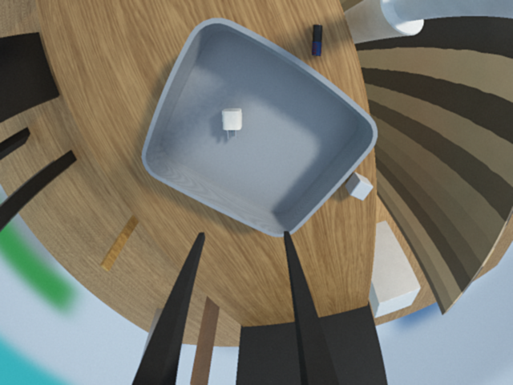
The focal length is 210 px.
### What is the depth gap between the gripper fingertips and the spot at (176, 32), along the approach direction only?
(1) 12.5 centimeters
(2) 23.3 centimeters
2

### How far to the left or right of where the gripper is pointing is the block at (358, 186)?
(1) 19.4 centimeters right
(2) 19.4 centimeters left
1

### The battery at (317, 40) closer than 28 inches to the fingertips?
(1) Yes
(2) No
1

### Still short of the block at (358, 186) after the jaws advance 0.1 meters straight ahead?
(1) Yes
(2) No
1

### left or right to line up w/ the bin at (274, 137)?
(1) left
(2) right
2

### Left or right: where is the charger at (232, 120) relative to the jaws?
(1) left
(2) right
1

